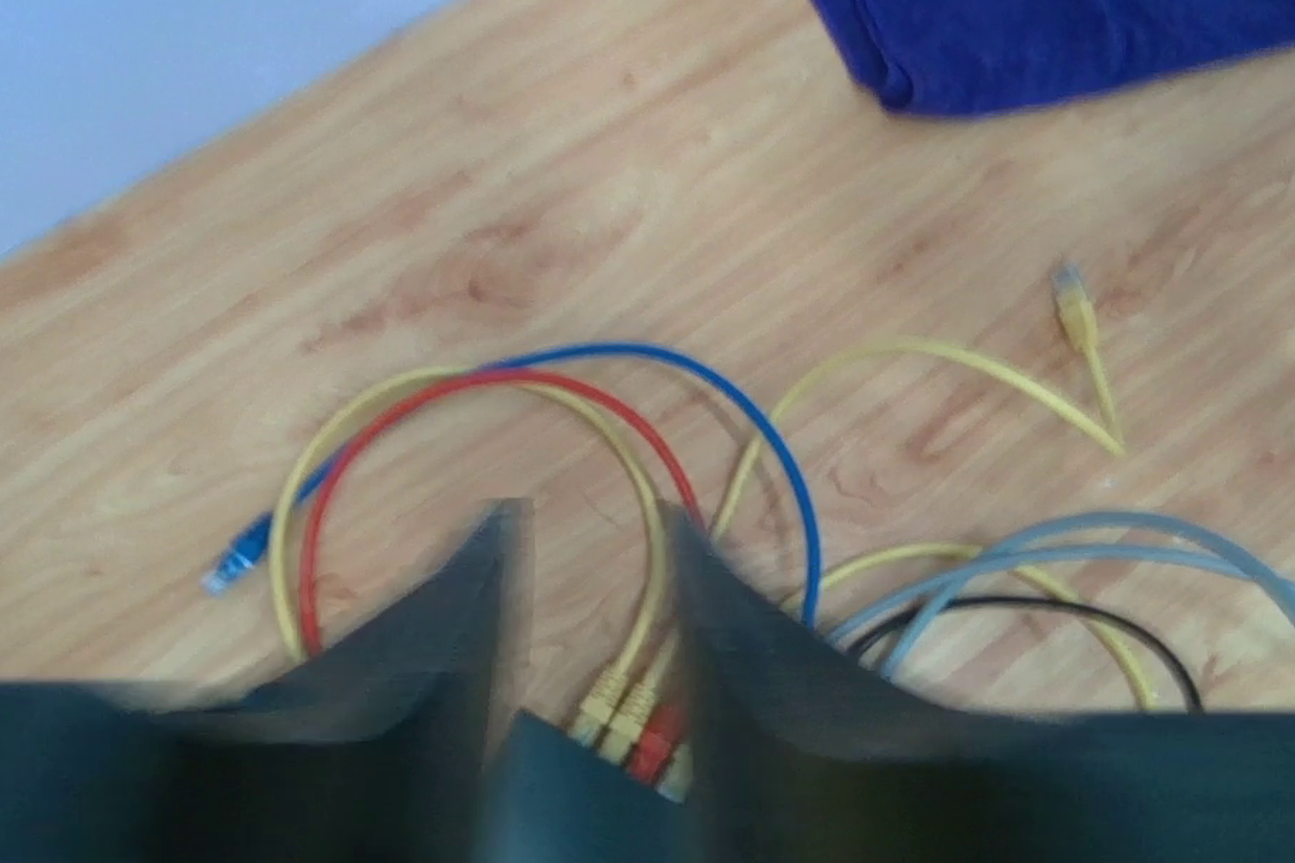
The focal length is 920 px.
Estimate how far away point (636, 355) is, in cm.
45.5
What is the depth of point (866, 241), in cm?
47.0
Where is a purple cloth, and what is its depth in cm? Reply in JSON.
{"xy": [1005, 3], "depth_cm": 49.7}
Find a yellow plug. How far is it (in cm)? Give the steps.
Location: (596, 713)
Opposite edges: (576, 741), (623, 671)
Size in pixels = √((623 − 576)² + (741 − 671)²) = 84 px
Physical size ≈ 3.8 cm
Distance = focal length × physical size / size in pixels = 920 × 3.8 / 84 = 41.6 cm
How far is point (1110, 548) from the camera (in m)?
0.422
